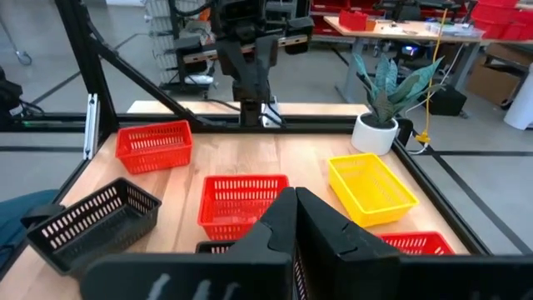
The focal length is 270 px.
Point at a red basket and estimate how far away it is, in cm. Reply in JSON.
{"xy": [239, 196], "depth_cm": 50.7}
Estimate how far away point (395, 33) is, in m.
2.25
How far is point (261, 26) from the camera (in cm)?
35.0
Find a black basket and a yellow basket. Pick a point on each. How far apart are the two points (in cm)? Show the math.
Black basket: at (102, 224), depth ≈ 45.3 cm
Yellow basket: at (376, 198), depth ≈ 53.5 cm
Difference in the image plane ≈ 49.8 cm
Depth difference = 53.5 - 45.3 = 8.2 cm
Straight-line distance = √(difference in the image plane² + depth difference²) = √(49.8² + 8.2²) = 50.5 cm
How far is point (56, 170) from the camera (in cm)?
174.5
